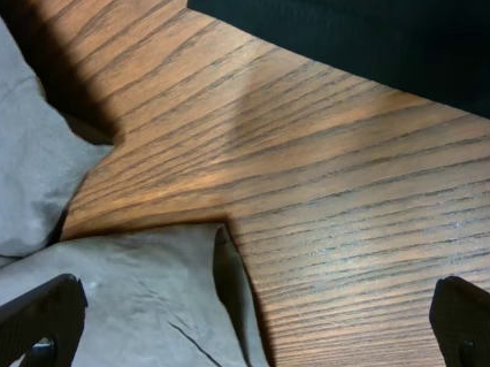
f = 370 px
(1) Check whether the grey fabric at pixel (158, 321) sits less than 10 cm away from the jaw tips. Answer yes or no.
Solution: no
